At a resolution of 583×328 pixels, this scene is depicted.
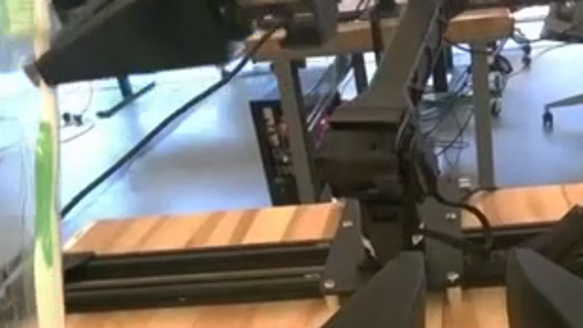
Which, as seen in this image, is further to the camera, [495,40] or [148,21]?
[495,40]

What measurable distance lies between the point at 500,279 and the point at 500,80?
322.6 cm

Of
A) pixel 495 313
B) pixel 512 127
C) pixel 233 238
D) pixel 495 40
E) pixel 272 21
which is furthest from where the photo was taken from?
pixel 512 127

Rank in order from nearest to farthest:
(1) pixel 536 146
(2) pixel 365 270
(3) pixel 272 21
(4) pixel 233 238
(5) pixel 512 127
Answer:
1. (3) pixel 272 21
2. (2) pixel 365 270
3. (4) pixel 233 238
4. (1) pixel 536 146
5. (5) pixel 512 127

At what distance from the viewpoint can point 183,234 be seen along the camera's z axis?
717 mm

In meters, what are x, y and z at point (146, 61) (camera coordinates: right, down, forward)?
(-0.066, -0.048, 0.305)

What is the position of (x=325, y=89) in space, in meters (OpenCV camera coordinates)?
(0.139, -0.287, 2.387)

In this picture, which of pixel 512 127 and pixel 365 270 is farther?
pixel 512 127

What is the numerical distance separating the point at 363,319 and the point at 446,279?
0.45 metres

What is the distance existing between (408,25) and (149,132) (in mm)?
3397

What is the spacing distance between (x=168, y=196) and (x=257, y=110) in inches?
28.80

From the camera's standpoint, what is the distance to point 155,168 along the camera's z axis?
3342mm

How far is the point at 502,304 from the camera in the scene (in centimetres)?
48.7

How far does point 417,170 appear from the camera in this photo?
0.50 metres

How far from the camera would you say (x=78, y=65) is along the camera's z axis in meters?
0.29

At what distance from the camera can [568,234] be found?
1.580 feet

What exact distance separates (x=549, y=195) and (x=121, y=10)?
1.633ft

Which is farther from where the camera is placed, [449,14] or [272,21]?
[449,14]

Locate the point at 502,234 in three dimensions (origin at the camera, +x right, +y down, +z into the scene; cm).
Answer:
(19.7, 6.6, 54.6)

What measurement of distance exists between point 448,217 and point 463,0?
236 millimetres

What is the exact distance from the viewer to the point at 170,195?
300.1cm

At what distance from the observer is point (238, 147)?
3.40m

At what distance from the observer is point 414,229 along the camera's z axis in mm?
525
